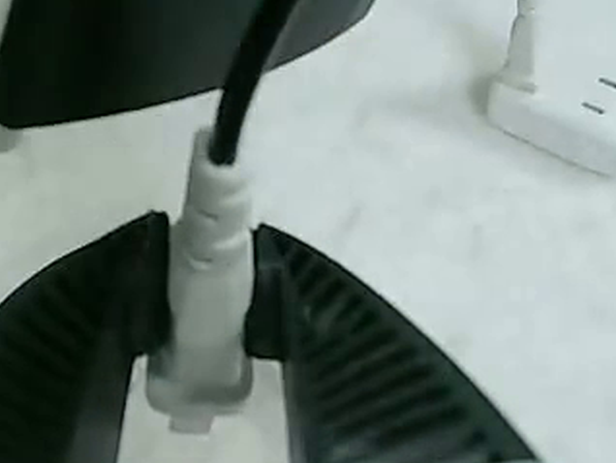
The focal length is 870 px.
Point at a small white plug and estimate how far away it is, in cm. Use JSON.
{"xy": [200, 376], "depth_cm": 12.7}
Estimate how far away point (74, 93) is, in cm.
10.4
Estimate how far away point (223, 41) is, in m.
0.111
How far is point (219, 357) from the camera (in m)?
0.125
